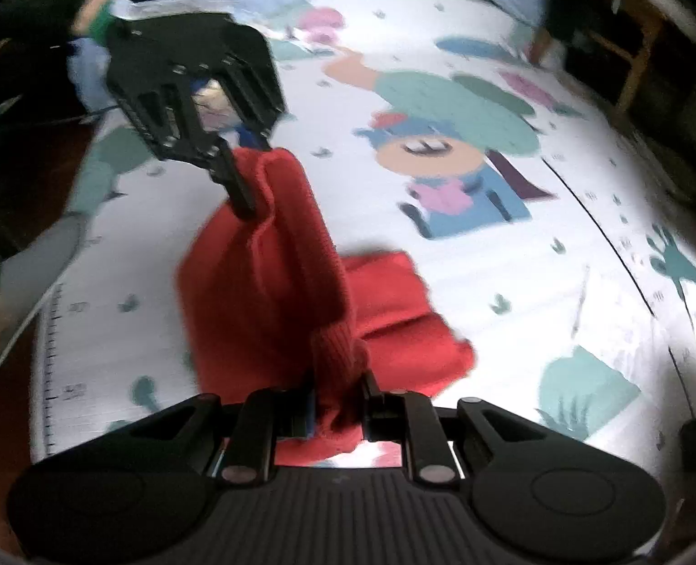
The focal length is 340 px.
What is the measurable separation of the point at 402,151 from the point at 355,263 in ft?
0.730

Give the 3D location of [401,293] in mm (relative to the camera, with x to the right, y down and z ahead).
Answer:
(47, 9, 294)

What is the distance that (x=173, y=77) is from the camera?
152mm

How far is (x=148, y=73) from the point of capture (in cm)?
14.1

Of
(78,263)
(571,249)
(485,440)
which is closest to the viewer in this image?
(485,440)

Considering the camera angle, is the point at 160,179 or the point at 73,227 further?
the point at 160,179

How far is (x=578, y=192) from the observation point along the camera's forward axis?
447mm

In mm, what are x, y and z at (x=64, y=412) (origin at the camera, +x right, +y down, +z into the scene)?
(-289, 129, 231)

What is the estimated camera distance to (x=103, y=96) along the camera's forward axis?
554 millimetres

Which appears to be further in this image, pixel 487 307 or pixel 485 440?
pixel 487 307

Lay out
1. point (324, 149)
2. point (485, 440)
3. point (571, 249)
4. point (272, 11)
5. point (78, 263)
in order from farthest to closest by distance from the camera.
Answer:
point (272, 11)
point (324, 149)
point (571, 249)
point (78, 263)
point (485, 440)

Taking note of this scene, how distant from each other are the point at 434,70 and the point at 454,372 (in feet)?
2.346

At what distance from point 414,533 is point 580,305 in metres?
0.396

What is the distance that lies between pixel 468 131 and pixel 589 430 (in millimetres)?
479

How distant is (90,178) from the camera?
0.420 m

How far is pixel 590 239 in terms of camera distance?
0.391 m

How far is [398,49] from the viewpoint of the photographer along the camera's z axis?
73.4cm

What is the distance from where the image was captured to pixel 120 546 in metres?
0.028

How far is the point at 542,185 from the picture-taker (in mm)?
444

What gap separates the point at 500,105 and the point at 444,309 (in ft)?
1.740

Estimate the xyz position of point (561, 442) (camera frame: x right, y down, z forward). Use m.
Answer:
(0.048, 0.035, 0.057)

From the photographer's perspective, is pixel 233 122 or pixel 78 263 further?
pixel 233 122

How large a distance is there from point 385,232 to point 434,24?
791mm
